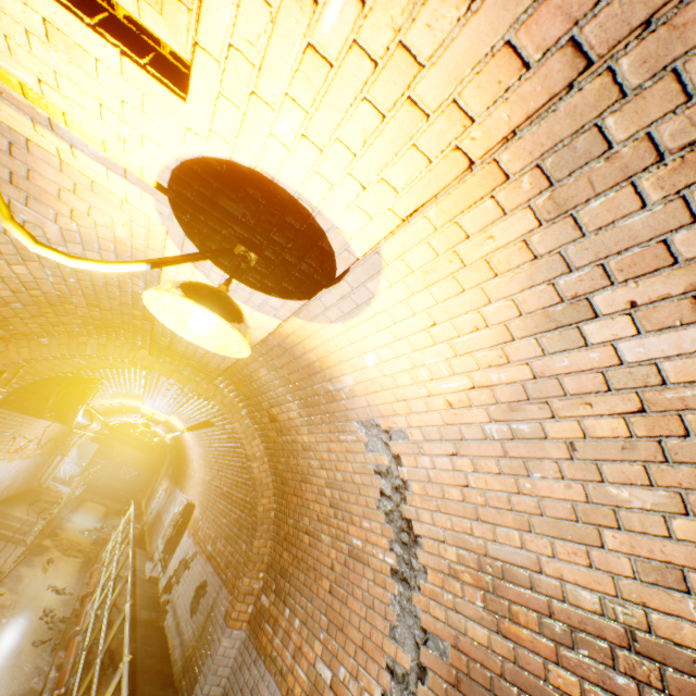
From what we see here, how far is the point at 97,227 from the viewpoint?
2105mm

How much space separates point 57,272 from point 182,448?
12972 mm

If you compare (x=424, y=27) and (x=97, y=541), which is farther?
(x=97, y=541)

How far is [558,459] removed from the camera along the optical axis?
150cm

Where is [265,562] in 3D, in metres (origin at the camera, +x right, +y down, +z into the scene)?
(-1.09, 2.85, 4.61)

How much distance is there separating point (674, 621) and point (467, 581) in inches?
38.9

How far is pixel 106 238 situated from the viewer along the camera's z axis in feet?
7.26

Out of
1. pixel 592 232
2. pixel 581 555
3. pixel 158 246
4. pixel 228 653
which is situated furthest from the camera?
pixel 228 653

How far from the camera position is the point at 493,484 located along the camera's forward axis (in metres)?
1.82

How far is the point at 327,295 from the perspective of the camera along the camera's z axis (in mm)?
2023

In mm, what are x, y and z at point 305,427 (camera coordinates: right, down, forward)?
(-438, 815, 3549)

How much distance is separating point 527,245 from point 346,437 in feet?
7.11

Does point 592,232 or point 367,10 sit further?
point 592,232

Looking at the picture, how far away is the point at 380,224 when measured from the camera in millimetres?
1316

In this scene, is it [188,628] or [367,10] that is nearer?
[367,10]

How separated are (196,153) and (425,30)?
93cm

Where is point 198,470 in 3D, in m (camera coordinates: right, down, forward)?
(-4.59, 3.76, 10.69)

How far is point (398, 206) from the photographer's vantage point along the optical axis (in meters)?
1.22

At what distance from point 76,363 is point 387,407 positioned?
19.5 feet

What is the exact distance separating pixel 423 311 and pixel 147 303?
1235 mm

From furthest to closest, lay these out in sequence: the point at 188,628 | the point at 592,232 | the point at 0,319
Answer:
the point at 188,628, the point at 0,319, the point at 592,232

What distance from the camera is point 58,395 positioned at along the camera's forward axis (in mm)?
7234

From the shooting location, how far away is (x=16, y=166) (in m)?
1.87
